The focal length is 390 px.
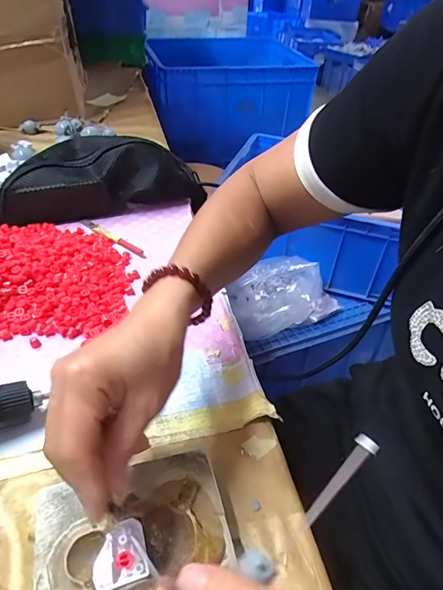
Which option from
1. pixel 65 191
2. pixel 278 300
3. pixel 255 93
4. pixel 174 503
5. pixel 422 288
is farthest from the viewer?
pixel 255 93

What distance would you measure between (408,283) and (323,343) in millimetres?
705

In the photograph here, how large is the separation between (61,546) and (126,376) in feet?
0.40

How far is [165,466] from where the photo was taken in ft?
0.91

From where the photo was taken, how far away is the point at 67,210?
547mm

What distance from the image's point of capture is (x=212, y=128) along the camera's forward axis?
4.862ft

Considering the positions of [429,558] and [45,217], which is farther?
[45,217]

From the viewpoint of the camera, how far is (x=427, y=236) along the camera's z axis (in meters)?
0.22

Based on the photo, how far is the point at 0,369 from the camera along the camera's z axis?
37.3 centimetres

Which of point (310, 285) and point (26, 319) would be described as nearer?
point (26, 319)

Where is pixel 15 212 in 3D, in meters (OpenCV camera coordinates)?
(-0.277, -0.111, 0.528)

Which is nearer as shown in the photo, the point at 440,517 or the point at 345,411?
the point at 440,517

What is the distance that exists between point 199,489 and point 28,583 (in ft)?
0.38

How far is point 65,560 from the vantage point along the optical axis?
22.9 cm

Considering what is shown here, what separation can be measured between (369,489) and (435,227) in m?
0.24

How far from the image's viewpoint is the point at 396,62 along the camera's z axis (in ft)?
0.84

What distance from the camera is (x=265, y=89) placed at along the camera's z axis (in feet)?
5.08

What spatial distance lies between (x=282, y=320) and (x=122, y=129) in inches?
20.97

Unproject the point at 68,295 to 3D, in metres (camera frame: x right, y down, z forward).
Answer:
(-0.159, 0.001, 0.410)

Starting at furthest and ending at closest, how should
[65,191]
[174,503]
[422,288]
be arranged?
[65,191] > [174,503] > [422,288]

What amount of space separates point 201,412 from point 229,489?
66 millimetres

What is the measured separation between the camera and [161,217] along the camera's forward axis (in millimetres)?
562

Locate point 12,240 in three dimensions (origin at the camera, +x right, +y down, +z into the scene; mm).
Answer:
(-247, -65, 465)
